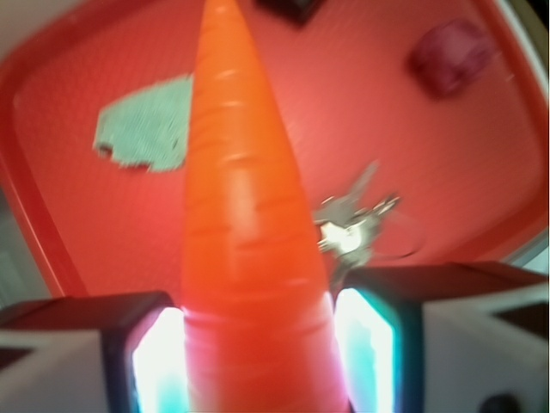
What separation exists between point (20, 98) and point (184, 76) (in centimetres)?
13.0

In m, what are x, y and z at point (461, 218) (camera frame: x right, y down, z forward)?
(0.154, 0.006, 0.209)

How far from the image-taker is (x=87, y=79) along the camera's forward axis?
0.649ft

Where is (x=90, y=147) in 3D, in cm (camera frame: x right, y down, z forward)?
(-12.4, -4.6, 20.1)

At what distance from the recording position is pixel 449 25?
175 mm

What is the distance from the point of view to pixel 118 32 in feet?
0.643

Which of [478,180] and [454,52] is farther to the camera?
[478,180]

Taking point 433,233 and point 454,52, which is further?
point 433,233

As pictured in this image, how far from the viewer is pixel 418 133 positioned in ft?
0.674

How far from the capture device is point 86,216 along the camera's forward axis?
0.205 metres

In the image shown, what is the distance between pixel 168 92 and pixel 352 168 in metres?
0.140

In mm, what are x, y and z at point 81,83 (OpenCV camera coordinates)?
(-132, -94, 198)

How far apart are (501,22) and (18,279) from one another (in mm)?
438

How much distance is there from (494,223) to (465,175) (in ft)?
0.150

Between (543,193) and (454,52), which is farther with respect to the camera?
(543,193)

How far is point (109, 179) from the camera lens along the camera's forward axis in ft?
0.665

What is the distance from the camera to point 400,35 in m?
0.201

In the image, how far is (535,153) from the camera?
0.208m

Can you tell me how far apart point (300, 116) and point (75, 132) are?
0.165m

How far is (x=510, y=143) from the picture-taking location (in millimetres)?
207

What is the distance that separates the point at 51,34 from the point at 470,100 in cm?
32.3
